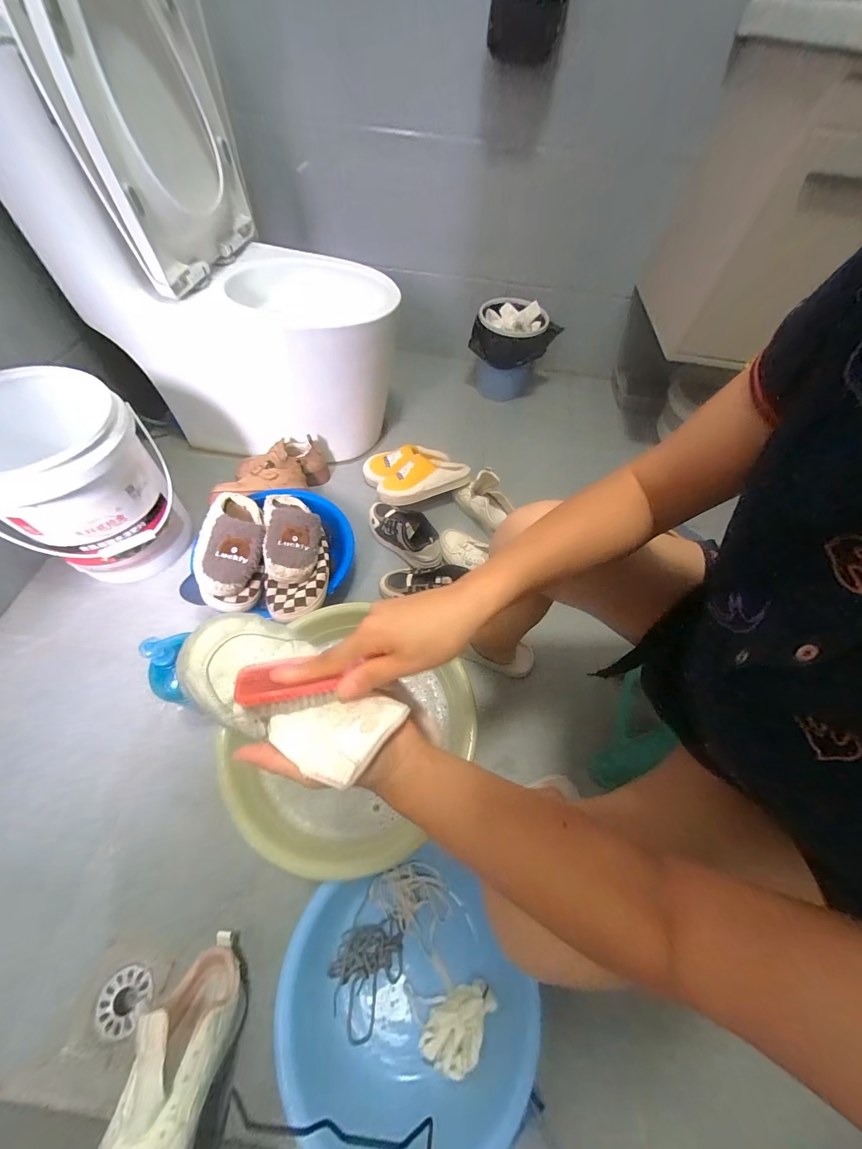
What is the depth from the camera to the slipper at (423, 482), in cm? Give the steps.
Opposite edges: (378, 498), (469, 467)
Actual span parallel to the image plane ≈ 25.6 cm
Span in the image = √((469 − 378)² + (498 − 467)²) = 96 px
Focal length ≈ 370 px
Depth = focal length × actual span ÷ span in the image = 370 × 25.6 ÷ 96 = 98.7 cm
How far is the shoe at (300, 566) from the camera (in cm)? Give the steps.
Opposite edges: (285, 494), (286, 623)
Actual span parallel to the image plane ≈ 27.0 cm
Span in the image = √((286 − 285)² + (623 − 494)²) = 129 px
Depth = focal length × actual span ÷ span in the image = 370 × 27.0 ÷ 129 = 77.4 cm
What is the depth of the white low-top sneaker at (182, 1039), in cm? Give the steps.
Opposite edges: (217, 933), (167, 1148)
Actual span parallel to the image plane ≈ 24.9 cm
Span in the image = √((217 − 167)² + (1148 − 933)²) = 221 px
Depth = focal length × actual span ÷ span in the image = 370 × 24.9 ÷ 221 = 41.7 cm
